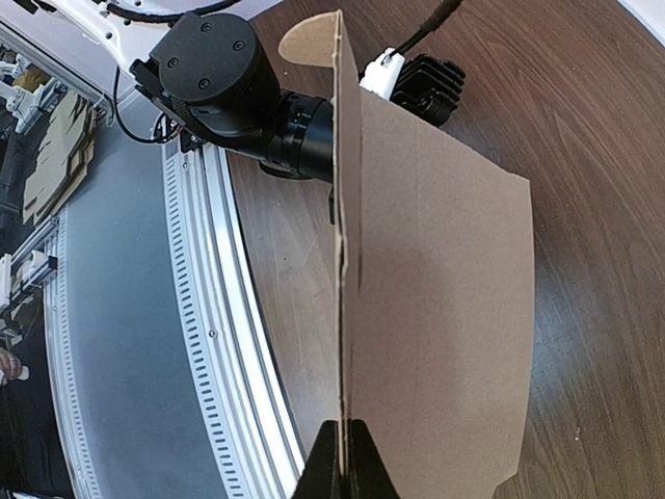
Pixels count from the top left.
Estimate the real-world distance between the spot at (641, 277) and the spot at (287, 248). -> Estimated: 41.9 cm.
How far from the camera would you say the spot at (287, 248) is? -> I'd estimate 43.1 cm.
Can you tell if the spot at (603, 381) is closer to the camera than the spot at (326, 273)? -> yep
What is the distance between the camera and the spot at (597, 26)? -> The camera is 36.6 cm from the spot at (597, 26).
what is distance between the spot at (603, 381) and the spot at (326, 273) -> Looks like 33.2 cm.
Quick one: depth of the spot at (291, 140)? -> I'd estimate 23.2 cm.
